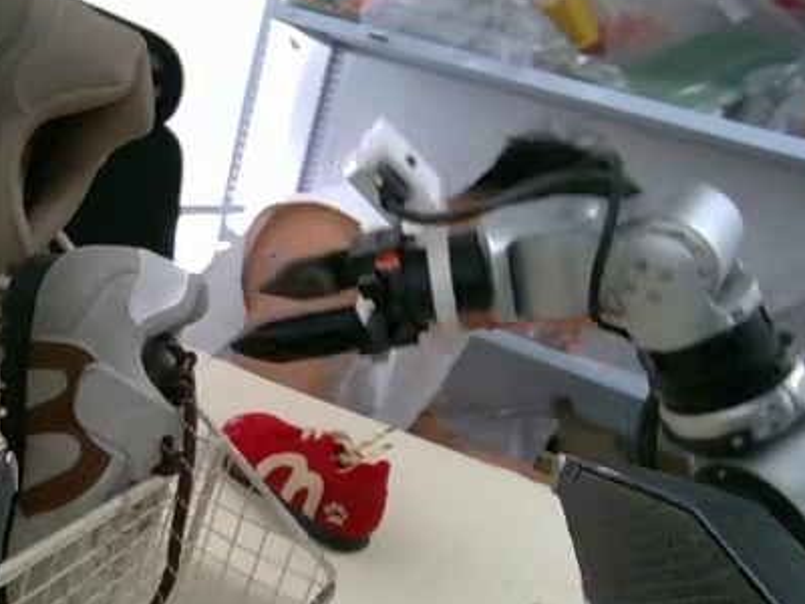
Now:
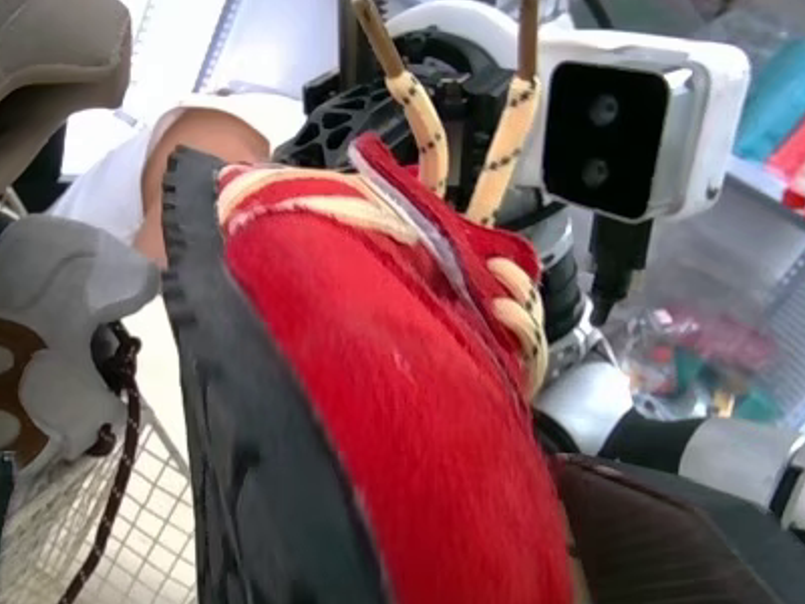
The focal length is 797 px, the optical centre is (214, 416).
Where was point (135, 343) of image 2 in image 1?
[191, 356]
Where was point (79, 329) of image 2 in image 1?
[127, 341]
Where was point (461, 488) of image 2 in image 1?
moved
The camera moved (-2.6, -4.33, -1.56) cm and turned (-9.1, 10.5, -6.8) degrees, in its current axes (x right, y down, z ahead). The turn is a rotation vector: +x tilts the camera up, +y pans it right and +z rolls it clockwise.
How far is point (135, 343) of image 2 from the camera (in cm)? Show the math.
In image 1: (191, 356)
Lens distortion: small
Corrected for the turn = (191, 356) rotated by (9.1, -10.5, 6.8) degrees = (55, 212)
Parallax in y = 212 − 343 = -131 px
Pixels from centre = 212 − 416 = -204 px
Depth = (focal length × move down − pixels from centre × move ahead) / parallax = (797 × (-4.33) − (-204) × (-1.56)) / (-131) = (-3451.01 − 318.24) / (-131) = -3769.25 / (-131) = 28.8 cm
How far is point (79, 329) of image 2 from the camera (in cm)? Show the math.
In image 1: (127, 341)
Lens distortion: small
Corrected for the turn = (127, 341) rotated by (9.1, -10.5, 6.8) degrees = (-12, 185)
Parallax in y = 185 − 329 = -144 px
Pixels from centre = 185 − 416 = -231 px
Depth = (focal length × move down − pixels from centre × move ahead) / parallax = (797 × (-4.33) − (-231) × (-1.56)) / (-144) = (-3451.01 − 360.36) / (-144) = -3811.37 / (-144) = 26.5 cm
